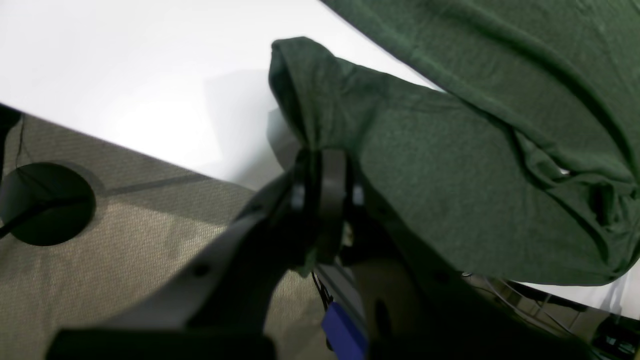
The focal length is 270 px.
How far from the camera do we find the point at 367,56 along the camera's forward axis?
0.599 ft

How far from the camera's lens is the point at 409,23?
0.19 m

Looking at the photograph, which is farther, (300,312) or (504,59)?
(300,312)

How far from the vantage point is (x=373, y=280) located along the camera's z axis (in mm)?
83

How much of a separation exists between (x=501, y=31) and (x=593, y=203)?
0.20 meters

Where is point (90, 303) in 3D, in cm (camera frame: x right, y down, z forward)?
(-64.2, 33.1, 73.1)

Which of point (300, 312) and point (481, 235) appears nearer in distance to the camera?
point (481, 235)

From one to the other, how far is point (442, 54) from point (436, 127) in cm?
5.4

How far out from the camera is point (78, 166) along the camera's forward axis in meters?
0.66

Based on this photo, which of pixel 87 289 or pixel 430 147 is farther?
pixel 87 289

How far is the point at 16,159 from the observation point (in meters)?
0.62

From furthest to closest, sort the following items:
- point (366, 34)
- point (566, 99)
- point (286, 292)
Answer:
point (286, 292) → point (566, 99) → point (366, 34)

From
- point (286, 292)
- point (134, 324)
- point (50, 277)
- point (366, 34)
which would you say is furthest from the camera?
point (286, 292)

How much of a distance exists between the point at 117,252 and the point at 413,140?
33.56 inches

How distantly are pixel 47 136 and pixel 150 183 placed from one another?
237 mm

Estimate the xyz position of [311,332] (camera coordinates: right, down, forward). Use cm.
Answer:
(-5.3, 57.5, 104.2)

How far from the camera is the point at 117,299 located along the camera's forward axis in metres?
0.75

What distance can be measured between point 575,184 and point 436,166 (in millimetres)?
164

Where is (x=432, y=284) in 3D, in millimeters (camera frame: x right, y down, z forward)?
(24, 23, 61)

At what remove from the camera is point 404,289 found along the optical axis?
0.218ft

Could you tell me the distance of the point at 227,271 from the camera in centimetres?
6.1

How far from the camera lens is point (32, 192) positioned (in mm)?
618

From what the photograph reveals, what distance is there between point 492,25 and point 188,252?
2.813 feet
